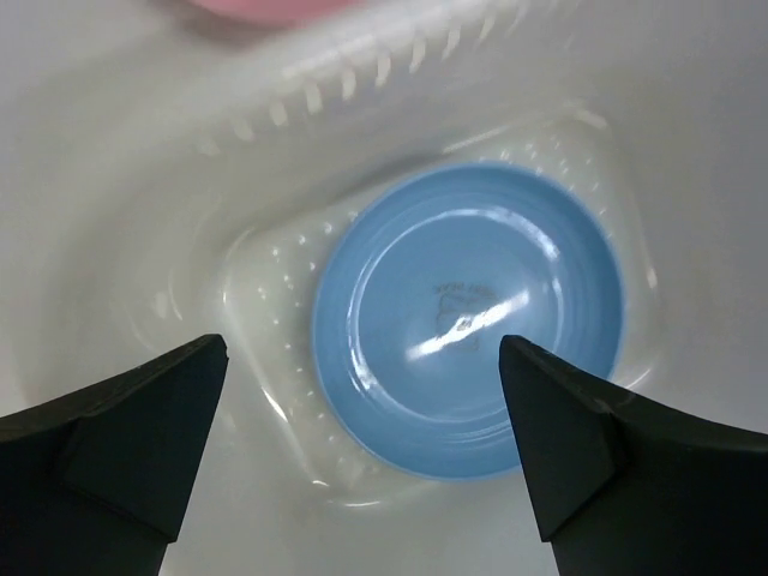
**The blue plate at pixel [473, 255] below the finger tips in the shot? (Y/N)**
N.

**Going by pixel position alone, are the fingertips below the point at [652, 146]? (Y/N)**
Y.

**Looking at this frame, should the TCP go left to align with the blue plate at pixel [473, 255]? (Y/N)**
N.

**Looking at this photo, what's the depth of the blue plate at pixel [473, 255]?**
Around 29cm.

